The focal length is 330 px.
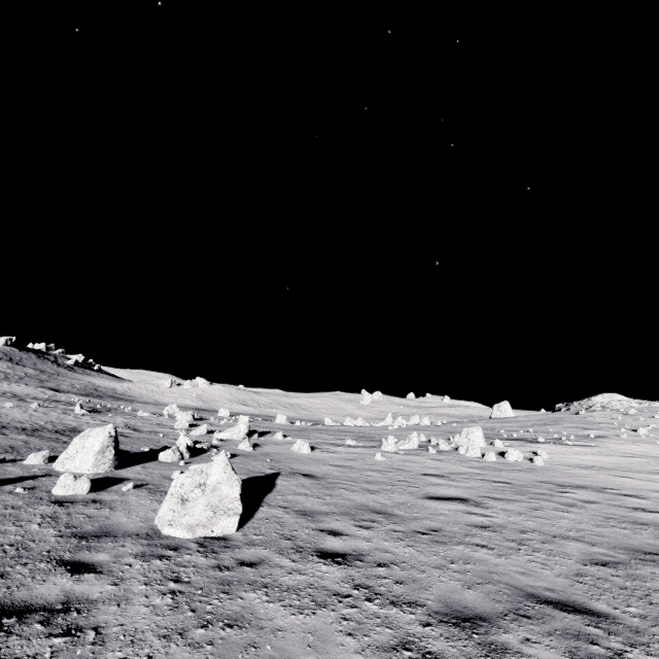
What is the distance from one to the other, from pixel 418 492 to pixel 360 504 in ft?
8.36

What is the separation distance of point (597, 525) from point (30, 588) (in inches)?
446

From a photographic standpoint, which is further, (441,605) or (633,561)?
(633,561)

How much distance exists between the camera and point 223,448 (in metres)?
15.9

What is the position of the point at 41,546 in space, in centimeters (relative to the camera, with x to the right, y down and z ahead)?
(-441, 332, 505)

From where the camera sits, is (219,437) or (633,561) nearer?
(633,561)

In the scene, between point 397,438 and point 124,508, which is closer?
point 124,508

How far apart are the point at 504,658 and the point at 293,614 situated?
7.72 ft

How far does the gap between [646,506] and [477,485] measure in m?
4.79

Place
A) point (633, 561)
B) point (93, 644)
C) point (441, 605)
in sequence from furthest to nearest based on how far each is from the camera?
point (633, 561) > point (441, 605) > point (93, 644)

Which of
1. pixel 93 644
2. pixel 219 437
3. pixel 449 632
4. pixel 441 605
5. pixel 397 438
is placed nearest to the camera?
pixel 93 644

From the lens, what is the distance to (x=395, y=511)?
27.2 feet

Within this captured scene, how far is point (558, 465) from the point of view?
1544 cm

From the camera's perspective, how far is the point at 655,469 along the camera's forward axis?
51.6ft

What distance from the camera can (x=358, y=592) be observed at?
180 inches

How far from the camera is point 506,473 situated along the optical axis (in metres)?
13.7

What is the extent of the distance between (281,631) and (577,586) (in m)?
4.80

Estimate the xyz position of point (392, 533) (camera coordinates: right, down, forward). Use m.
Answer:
(1.30, 4.20, 6.78)

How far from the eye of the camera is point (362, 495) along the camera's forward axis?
372 inches

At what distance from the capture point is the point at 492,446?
20.0 m

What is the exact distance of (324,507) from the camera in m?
8.18

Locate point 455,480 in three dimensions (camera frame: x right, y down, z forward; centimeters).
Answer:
(464, 555, 1212)

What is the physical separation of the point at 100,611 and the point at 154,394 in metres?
77.1
